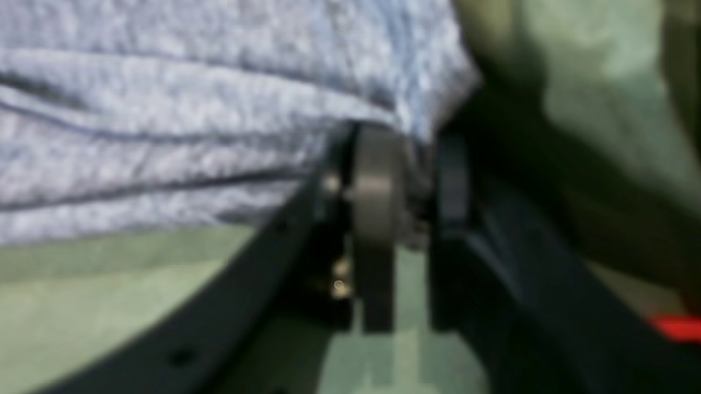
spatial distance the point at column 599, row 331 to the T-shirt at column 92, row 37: 146 millimetres
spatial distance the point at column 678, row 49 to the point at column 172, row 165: 128 millimetres
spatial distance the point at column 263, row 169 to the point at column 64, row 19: 71 millimetres
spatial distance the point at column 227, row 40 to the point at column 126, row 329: 85 millimetres
